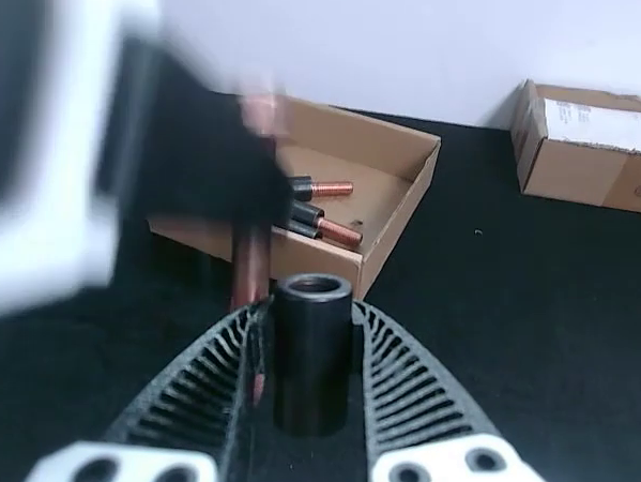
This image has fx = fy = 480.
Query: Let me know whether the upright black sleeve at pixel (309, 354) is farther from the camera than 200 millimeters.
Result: no
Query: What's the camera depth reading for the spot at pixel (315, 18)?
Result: ~439 millimeters
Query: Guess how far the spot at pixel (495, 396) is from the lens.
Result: ~248 millimeters
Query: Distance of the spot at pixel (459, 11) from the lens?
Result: ~407 millimeters
